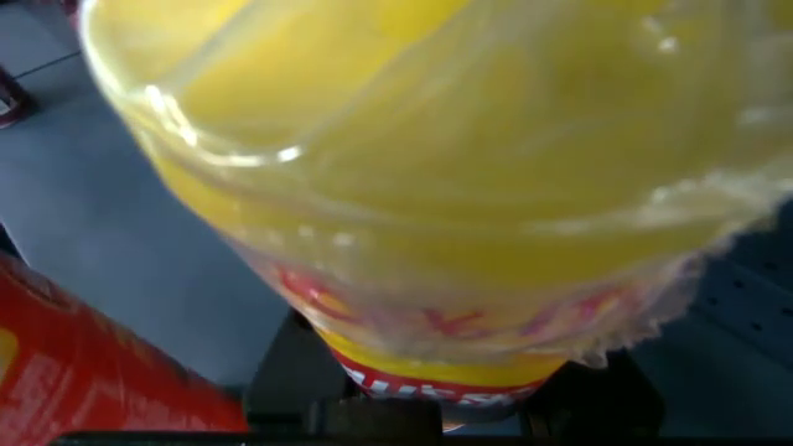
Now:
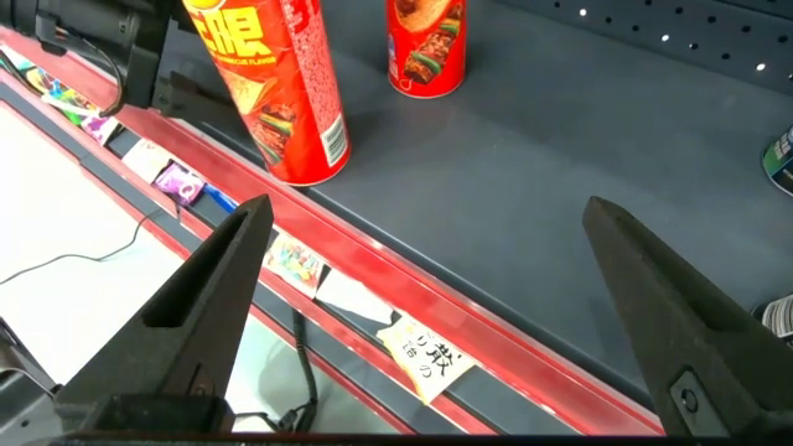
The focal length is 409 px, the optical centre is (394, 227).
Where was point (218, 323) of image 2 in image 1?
on the gripper
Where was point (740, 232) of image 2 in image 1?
out of view
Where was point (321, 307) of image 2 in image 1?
out of view
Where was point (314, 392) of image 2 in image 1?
out of view
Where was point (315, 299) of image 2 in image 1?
out of view
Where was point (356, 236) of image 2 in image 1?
out of view
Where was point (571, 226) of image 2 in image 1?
out of view
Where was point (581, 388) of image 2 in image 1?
out of view
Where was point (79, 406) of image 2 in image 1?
on the gripper
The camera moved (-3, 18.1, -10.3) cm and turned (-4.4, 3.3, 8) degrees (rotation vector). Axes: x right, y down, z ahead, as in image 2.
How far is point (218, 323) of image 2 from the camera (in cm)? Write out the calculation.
Match in image 1: it moves with the camera, so can't triangulate
Estimated depth ≈ 8.5 cm
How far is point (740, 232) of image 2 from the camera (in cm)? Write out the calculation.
Match in image 1: out of view, so can't triangulate
Estimated depth ≈ 26.3 cm
